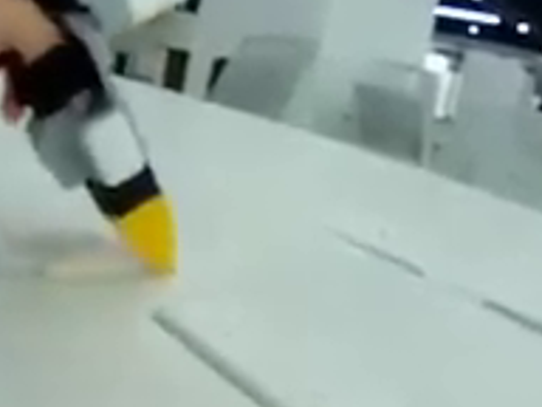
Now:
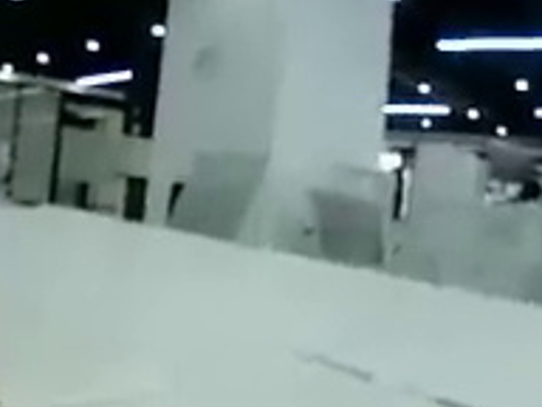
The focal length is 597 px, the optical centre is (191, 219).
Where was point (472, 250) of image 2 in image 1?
[516, 161]
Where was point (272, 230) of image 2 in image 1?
[313, 114]
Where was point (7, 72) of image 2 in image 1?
out of view
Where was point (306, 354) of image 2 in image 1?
[355, 241]
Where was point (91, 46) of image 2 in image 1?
out of view
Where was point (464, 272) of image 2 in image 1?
[506, 183]
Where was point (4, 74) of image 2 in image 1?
out of view
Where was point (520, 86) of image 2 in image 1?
out of view
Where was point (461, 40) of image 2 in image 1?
out of view
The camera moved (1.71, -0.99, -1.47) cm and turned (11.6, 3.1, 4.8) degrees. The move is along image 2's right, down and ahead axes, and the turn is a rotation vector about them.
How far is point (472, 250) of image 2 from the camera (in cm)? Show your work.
In image 1: (516, 161)
Lens distortion: too large to triangulate
Depth: about 106.9 cm
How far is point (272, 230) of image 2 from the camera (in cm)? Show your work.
In image 1: (313, 114)
Lens distortion: small
Corrected for the turn = (313, 114) rotated by (-11.6, -3.1, -4.8) degrees = (274, 228)
Parallax in x = 274 - 272 = 2 px, too small to triangulate
Depth: about 295.4 cm
